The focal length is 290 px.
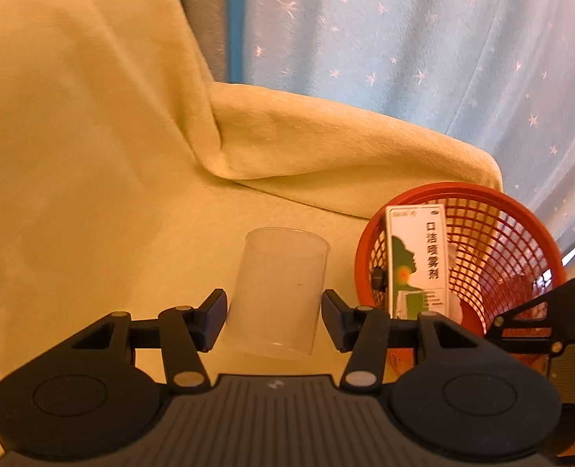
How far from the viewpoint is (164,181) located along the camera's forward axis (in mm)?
387

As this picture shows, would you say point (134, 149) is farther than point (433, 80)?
No

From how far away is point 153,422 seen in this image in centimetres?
4.6

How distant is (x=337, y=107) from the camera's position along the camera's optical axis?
39.2 cm

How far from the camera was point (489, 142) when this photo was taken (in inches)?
20.17

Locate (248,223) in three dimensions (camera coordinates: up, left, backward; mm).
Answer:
(14, 55, -421)

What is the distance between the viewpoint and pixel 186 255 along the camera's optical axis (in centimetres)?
37.6

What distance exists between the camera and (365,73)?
0.454 metres

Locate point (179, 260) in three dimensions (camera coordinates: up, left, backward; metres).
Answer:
(-0.035, 0.141, -0.370)

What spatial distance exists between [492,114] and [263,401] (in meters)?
0.656

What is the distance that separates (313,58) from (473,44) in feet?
0.993

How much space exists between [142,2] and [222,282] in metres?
0.372

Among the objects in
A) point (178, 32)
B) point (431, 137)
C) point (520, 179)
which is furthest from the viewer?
point (520, 179)

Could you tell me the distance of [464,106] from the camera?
1.534 feet

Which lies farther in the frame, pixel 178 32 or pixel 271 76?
pixel 271 76

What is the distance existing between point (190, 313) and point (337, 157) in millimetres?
356

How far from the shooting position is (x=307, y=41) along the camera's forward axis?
1.392ft

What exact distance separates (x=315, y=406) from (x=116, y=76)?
32.0cm

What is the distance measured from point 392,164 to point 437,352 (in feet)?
1.267

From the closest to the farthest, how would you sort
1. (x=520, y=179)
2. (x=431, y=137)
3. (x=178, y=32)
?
(x=178, y=32), (x=431, y=137), (x=520, y=179)

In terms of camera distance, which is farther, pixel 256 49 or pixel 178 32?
pixel 256 49

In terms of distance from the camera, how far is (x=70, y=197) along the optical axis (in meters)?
0.217

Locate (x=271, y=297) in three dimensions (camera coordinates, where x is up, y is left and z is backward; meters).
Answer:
(-0.029, 0.007, -0.134)
